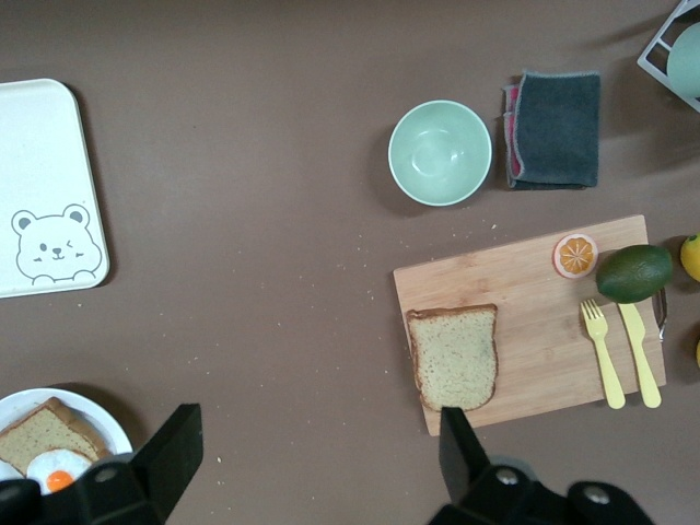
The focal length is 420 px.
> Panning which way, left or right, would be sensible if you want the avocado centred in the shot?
right
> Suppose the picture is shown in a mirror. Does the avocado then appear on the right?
no
